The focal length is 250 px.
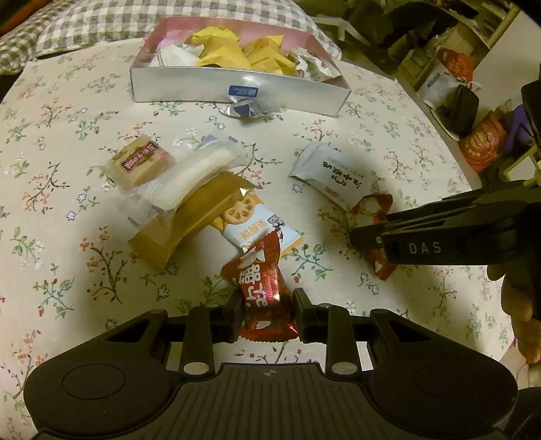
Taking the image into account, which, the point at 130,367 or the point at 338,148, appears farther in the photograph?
the point at 338,148

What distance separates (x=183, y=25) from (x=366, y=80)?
0.35 meters

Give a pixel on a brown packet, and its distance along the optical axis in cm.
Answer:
(372, 216), 19.4 cm

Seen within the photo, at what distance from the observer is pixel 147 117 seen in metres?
0.22

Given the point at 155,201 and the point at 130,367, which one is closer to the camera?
the point at 130,367

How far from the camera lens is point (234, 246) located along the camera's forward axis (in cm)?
18.9

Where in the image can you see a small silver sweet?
(244, 109)

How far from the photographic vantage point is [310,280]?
7.42 inches

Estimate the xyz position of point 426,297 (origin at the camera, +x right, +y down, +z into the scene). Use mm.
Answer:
(158, 64, 216)

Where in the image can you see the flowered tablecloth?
(50, 142)

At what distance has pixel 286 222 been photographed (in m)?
0.21

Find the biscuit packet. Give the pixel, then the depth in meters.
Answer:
(252, 223), 0.189 meters

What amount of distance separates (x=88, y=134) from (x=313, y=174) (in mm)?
228

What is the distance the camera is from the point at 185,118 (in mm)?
232

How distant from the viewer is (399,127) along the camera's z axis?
0.35 m

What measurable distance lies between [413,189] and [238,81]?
0.24 m

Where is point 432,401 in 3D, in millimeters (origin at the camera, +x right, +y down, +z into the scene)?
(38, 40, 41)

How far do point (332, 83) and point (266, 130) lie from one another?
13.0 cm

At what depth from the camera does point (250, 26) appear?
12.35 inches

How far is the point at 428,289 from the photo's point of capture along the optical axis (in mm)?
220
